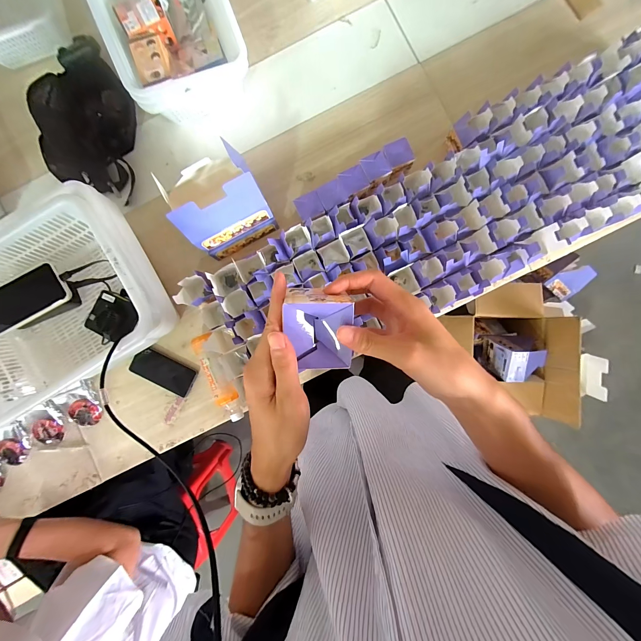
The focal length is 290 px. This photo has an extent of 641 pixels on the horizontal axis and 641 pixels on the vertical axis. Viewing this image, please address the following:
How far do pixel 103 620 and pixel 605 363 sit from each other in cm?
174.1

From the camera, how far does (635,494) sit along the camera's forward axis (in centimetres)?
149.7

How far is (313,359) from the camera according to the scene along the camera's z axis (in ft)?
0.824

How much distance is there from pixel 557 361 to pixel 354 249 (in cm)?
93.8

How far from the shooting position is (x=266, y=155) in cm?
71.1

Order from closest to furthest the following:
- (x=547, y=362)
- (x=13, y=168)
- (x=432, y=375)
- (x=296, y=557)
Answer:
(x=432, y=375) < (x=296, y=557) < (x=13, y=168) < (x=547, y=362)

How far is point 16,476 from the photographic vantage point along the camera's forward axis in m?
0.746

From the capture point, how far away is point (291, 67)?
29.41 inches

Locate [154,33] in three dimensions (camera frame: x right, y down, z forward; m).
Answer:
(-0.362, -0.627, 0.628)

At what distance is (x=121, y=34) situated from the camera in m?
0.622

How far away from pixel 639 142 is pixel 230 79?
91.5 cm

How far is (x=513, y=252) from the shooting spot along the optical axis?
2.163 feet

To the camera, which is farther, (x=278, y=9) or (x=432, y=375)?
(x=278, y=9)

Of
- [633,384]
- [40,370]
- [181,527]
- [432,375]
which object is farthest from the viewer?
[633,384]

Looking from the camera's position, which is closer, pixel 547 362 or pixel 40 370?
pixel 40 370

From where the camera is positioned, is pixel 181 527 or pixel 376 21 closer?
pixel 376 21

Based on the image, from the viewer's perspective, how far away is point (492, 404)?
0.232m

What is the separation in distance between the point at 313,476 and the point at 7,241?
24.43 inches

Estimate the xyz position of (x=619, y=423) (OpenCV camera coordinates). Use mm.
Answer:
(1554, 535, 1492)

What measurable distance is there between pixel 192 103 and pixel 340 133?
0.352 m

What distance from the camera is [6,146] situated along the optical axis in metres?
0.801

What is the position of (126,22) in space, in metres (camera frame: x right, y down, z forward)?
(-0.415, -0.640, 0.617)

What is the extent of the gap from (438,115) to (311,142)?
1.073ft
